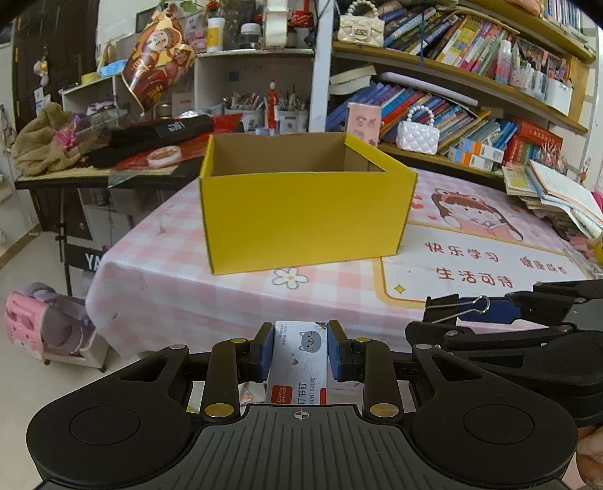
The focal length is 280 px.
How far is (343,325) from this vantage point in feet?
0.979

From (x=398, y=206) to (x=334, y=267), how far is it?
110mm

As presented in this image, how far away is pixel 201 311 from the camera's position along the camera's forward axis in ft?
1.084

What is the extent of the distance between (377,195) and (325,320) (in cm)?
15.2

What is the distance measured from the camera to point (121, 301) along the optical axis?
36.0 centimetres

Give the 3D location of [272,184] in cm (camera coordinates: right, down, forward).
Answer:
(-3.0, -7.3, 26.7)

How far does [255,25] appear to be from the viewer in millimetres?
670

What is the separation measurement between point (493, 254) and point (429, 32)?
0.682m

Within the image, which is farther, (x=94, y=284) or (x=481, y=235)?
(x=481, y=235)

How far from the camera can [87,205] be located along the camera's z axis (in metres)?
1.131

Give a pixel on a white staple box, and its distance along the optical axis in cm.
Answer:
(298, 362), 12.1 cm

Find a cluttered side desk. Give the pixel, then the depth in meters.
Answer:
(113,158), 0.604 meters

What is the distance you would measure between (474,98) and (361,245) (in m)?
0.801

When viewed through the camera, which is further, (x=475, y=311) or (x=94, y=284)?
(x=94, y=284)

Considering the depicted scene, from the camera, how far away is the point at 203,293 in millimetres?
314

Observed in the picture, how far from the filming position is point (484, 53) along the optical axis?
0.556 metres

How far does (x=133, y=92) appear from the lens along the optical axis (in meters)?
0.631

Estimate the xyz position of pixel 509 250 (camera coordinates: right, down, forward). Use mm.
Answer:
(381, -18, 419)

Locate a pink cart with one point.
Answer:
(45, 328)

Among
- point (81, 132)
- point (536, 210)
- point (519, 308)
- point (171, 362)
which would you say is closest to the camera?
point (171, 362)

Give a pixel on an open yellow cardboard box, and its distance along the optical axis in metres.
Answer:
(302, 211), 0.294 metres
